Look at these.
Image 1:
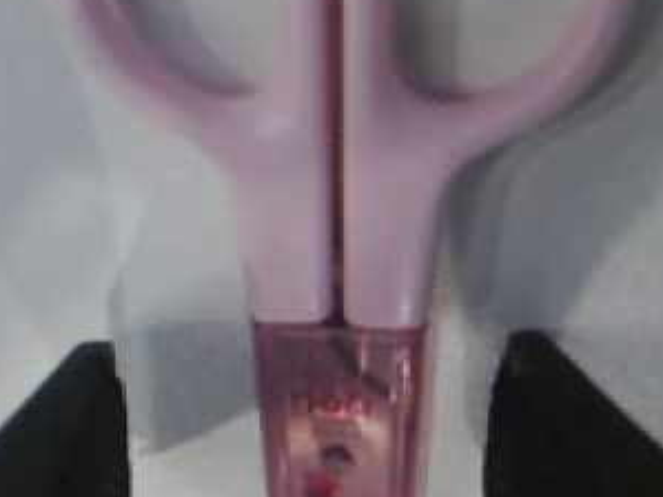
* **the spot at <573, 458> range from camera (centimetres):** 9.2
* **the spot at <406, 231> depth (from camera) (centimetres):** 11.1
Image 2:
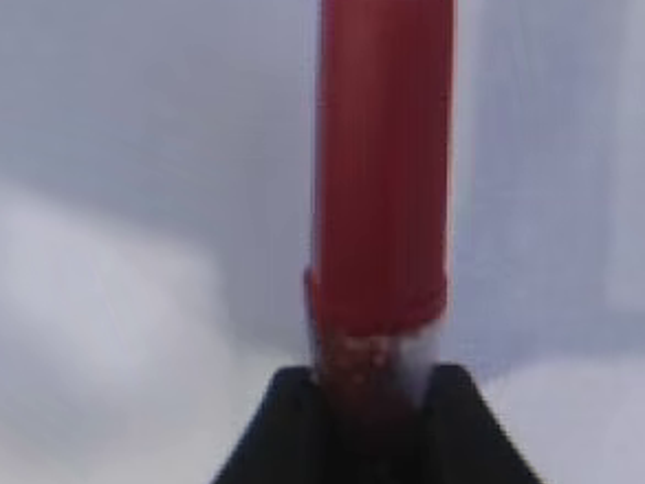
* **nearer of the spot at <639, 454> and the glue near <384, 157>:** glue near <384, 157>
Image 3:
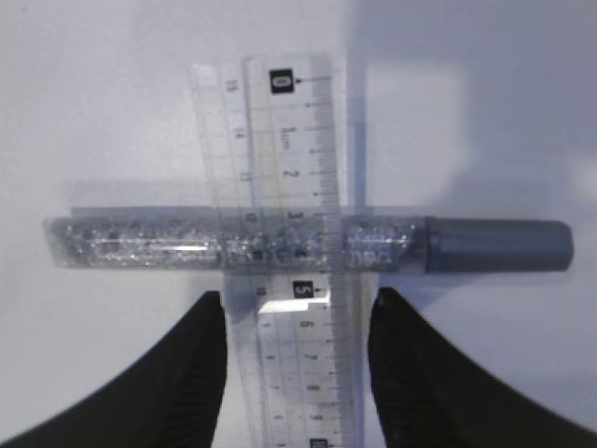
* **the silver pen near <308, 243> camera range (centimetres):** 11.6
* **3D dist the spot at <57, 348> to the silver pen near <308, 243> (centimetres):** 8.8
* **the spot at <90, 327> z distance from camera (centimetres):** 13.9
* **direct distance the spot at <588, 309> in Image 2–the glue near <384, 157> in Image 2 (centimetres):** 5.3
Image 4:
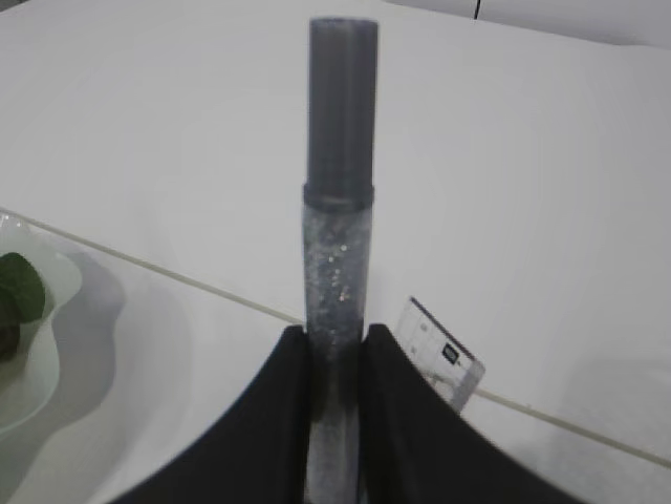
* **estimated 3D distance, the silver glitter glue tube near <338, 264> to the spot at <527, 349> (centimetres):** 26.0
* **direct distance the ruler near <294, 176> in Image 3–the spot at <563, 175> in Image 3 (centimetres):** 6.8
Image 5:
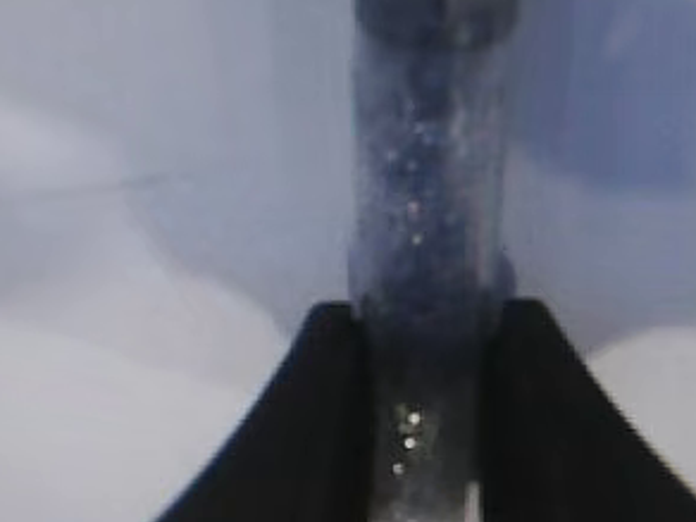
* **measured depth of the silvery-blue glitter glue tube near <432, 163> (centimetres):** 10.3
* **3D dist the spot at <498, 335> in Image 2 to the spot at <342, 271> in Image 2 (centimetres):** 4.5
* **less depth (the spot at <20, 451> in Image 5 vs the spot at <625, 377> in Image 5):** spot at <625, 377> in Image 5
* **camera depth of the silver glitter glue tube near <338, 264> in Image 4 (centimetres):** 9.9
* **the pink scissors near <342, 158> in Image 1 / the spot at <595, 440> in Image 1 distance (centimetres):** 3.6
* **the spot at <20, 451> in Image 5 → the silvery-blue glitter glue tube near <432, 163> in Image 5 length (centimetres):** 7.2
